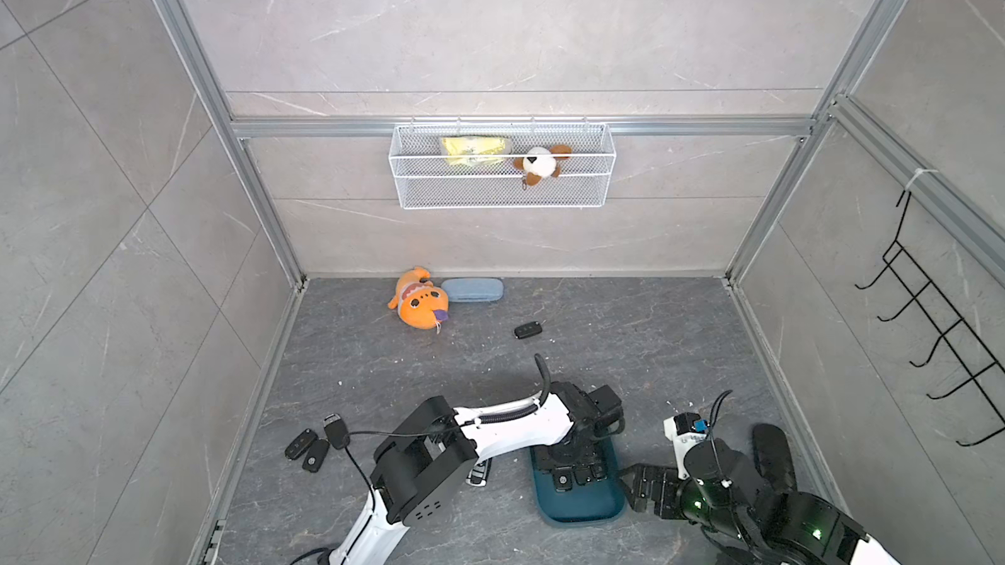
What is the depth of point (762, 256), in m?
1.19
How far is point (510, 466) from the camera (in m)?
0.90
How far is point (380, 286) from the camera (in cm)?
121.3
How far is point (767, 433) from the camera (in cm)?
93.6
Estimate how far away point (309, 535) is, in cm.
82.6
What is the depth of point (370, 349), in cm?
108.4
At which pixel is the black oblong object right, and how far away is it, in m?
(772, 451), 0.880 m
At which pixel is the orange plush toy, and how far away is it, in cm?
(421, 304), 106.4 cm
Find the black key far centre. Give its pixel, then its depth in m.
(532, 329), 1.105 m
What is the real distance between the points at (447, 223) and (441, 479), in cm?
77.1
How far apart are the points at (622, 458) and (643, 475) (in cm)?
28.7
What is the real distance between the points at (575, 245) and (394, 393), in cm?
59.2
